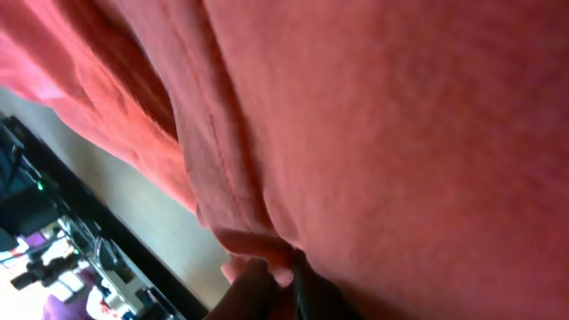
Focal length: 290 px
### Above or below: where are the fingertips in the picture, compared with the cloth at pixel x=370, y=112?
The fingertips appear below the cloth at pixel x=370, y=112 in the picture.

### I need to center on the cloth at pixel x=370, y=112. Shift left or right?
I'm going with right.

